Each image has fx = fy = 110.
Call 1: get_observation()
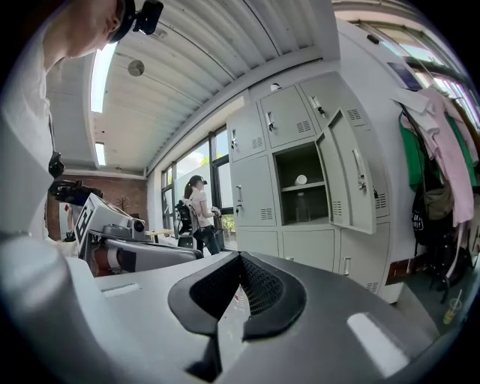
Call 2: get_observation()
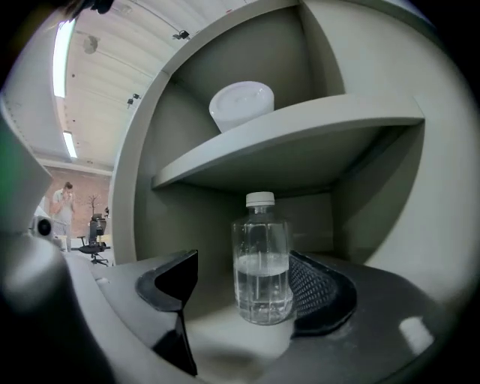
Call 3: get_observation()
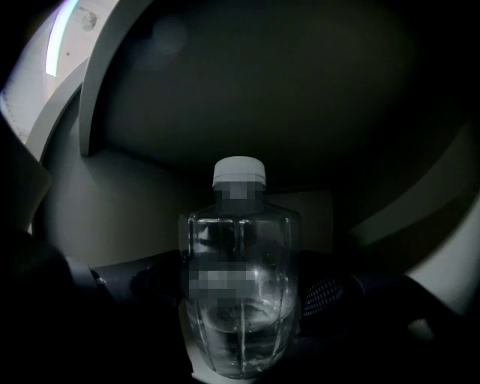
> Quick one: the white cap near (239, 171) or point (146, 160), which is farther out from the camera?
The farther one is point (146, 160).
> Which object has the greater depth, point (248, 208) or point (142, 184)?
Point (142, 184) sits farther back.
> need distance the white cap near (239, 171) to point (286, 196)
The distance is about 24.4 cm.
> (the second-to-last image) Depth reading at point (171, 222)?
Approximately 16.4 cm.
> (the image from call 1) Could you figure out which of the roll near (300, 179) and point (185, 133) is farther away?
It's point (185, 133).
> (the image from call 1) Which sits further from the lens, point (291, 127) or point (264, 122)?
Farther: point (264, 122)
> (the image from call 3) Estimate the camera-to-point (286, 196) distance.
I'd estimate 28.4 cm.
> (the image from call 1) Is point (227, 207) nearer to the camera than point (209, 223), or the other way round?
Point (209, 223) is closer.
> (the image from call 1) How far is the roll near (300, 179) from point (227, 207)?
Approximately 138.0 cm.
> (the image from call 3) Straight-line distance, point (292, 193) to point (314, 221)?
approx 9.1 cm
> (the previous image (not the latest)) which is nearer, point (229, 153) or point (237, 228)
Point (229, 153) is closest.
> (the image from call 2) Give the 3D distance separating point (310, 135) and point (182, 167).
Somewhere around 11.1 cm.
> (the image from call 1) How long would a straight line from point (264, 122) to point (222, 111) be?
About 126.4 cm.
